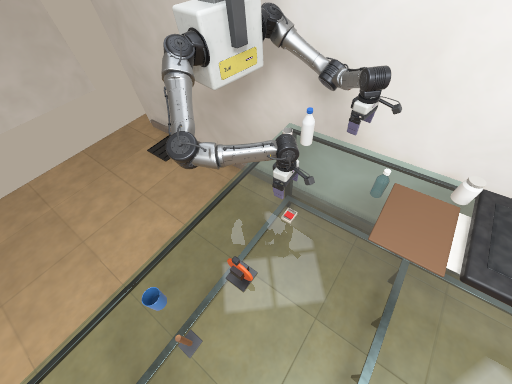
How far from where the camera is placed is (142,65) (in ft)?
7.205

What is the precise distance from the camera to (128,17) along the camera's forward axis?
185.7 cm

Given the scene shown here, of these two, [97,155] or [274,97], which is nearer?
[274,97]

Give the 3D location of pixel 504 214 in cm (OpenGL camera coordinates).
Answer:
(95.1, -8.6, -87.9)

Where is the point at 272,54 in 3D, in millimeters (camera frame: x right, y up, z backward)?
(94, 787, -1313)

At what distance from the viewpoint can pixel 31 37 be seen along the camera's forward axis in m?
2.899

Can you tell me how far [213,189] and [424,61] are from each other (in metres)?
1.715

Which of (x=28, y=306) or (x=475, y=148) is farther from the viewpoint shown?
(x=28, y=306)

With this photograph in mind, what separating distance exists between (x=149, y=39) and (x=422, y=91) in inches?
78.59

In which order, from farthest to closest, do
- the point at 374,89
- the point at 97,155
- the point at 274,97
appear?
the point at 97,155 → the point at 274,97 → the point at 374,89

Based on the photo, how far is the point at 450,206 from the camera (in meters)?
0.961

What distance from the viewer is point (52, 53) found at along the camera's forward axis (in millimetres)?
3114

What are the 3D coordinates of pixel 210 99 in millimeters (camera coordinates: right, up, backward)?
(-380, 772, -1917)

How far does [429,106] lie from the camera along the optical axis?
1024 millimetres

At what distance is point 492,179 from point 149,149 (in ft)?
9.119

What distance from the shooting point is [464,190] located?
92.7 cm

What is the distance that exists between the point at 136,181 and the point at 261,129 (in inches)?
54.97

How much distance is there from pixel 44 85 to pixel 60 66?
0.345m

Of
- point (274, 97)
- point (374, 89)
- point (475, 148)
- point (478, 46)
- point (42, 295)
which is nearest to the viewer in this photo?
point (374, 89)

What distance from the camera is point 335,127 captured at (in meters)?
1.380

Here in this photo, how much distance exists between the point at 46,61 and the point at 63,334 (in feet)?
11.535

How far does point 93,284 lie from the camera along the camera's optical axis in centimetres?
166.1

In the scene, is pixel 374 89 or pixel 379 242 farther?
pixel 379 242
